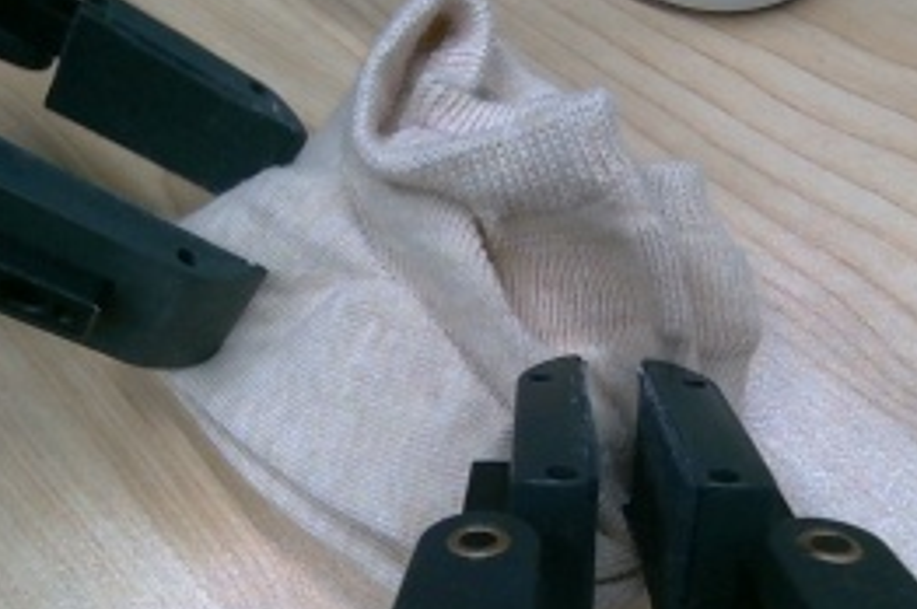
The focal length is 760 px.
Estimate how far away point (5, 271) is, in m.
0.097
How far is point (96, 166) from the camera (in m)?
0.161
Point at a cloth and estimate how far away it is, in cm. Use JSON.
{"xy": [470, 236], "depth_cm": 9.6}
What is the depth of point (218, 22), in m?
0.179
